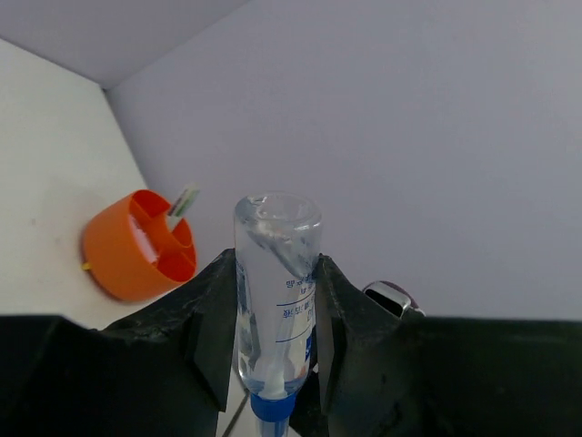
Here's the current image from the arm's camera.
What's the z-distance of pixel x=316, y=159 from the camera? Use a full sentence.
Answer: The camera sees pixel x=316, y=159 at a depth of 70.4 cm.
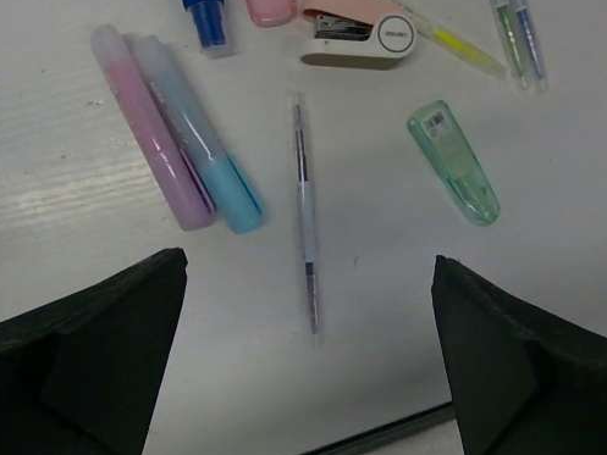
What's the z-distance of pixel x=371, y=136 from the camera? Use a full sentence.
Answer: The camera sees pixel x=371, y=136 at a depth of 29.0 cm.
